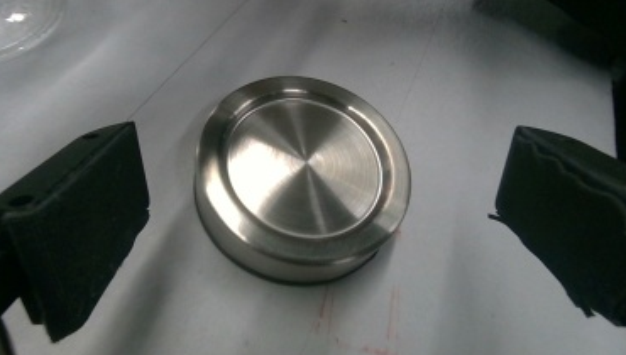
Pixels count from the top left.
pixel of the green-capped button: not in this picture
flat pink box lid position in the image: no flat pink box lid in view
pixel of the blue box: not found
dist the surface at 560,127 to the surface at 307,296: 159 millimetres
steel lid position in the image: 303,176
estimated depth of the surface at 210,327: 106 millimetres
